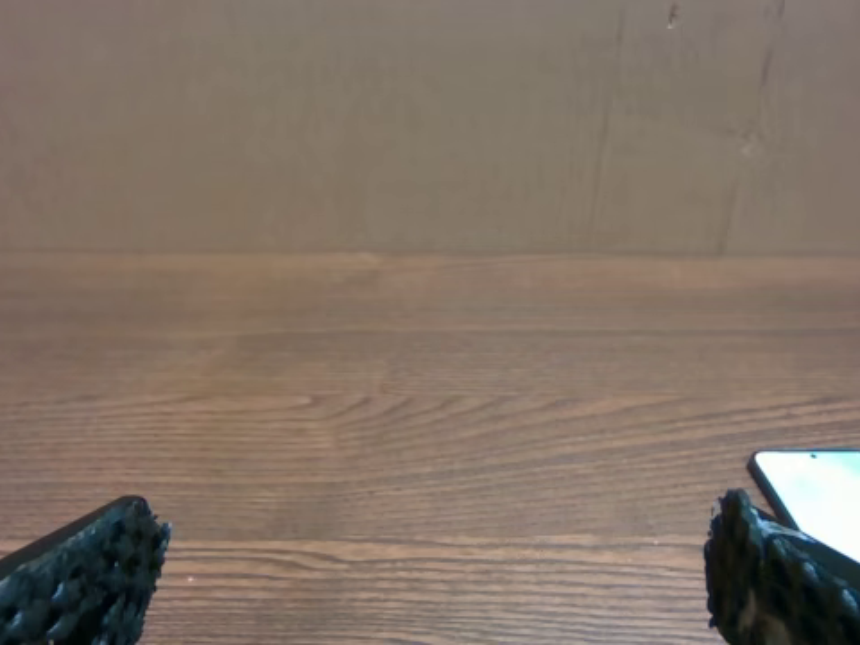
Measured only along the gripper's pointing direction, how far away from the fingertips is the phone seen at column 837, row 493? No need to be exact. Write numbers in words. -> one hundred seventy-seven millimetres
How much left-right adjustment before the fingers are lined up with the phone seen at column 837, row 493? No need to be exact. Write numbers in words. -> two hundred twenty-one millimetres right
